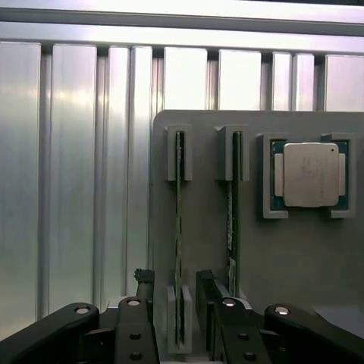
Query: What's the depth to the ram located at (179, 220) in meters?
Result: It's 0.191 meters away.
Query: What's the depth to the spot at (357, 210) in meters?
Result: About 0.223 meters from the camera.
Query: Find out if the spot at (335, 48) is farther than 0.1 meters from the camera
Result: yes
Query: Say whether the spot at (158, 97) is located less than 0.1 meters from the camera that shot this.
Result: no
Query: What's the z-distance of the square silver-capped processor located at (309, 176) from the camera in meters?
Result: Estimated at 0.204 meters.
